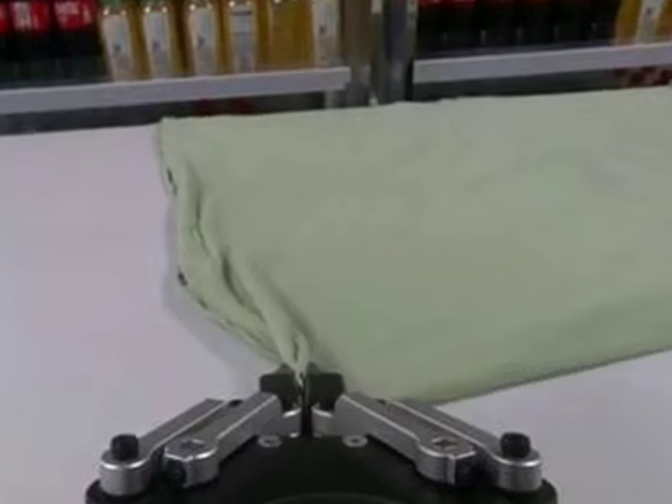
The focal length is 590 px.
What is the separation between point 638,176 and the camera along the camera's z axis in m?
0.440

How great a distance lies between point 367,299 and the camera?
30.4 cm

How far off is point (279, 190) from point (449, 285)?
146mm

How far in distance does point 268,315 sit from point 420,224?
134 mm

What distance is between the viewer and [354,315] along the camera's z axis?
0.957 feet

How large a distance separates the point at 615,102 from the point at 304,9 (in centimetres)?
63.2

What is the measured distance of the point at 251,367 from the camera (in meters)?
0.255

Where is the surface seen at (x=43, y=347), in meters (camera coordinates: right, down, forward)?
(-0.135, 0.044, 0.258)

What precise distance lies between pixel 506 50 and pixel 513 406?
1023mm

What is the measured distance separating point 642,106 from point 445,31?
626 mm

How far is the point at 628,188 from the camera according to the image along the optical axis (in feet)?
1.387

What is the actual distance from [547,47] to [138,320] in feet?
3.554

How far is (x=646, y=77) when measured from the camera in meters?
1.435

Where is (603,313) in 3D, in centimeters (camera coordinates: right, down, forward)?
(12.5, 2.9, 29.6)

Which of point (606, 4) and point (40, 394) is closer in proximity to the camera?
point (40, 394)

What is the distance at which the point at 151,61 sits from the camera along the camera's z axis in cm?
100.1

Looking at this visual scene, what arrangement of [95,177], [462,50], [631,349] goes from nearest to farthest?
[631,349]
[95,177]
[462,50]

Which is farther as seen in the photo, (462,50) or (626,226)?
(462,50)

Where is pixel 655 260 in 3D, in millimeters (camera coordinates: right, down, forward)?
(172, 4, 343)

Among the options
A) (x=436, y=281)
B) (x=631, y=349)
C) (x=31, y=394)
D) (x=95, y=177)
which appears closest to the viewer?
(x=31, y=394)

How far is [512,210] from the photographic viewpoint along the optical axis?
393 mm

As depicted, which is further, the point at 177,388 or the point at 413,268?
the point at 413,268

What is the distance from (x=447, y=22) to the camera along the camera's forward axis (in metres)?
1.105
